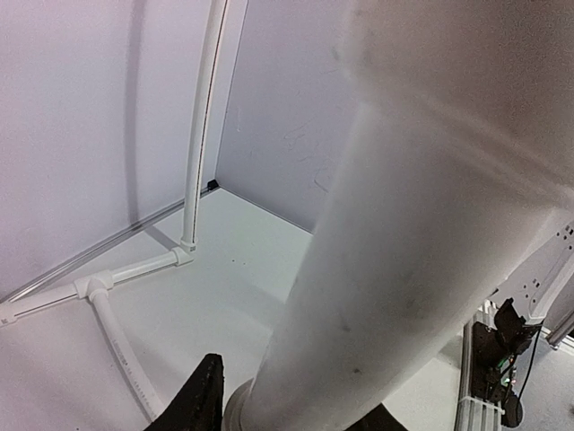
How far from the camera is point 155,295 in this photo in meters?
0.480

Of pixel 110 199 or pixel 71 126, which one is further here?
pixel 110 199

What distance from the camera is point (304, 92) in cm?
65.8

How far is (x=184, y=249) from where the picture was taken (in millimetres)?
555

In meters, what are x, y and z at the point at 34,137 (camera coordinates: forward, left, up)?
(0.349, 0.369, 0.108)

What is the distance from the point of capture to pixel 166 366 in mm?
377

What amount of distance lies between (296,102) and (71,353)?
0.663 m

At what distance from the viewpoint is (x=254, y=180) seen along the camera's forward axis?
2.661 feet

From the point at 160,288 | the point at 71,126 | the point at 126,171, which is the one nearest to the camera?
the point at 71,126

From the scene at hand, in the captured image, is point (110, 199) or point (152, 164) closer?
point (110, 199)

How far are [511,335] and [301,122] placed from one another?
62.3 cm

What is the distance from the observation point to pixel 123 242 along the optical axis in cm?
56.5

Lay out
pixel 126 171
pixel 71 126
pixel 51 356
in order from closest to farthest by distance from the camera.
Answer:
pixel 51 356, pixel 71 126, pixel 126 171

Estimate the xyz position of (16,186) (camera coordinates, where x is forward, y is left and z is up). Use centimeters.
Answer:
(34.7, 40.3, 3.6)

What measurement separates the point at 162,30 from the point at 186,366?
56.8 centimetres

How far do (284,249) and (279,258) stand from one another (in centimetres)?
3.5

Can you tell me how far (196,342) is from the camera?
0.426 metres

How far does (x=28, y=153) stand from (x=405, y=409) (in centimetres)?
70.7

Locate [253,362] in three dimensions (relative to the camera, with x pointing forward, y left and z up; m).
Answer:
(0.421, 0.039, -0.229)

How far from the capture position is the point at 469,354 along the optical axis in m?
0.486

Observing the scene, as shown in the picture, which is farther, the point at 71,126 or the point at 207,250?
the point at 207,250

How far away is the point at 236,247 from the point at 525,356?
0.720 meters

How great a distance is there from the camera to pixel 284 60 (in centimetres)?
65.0
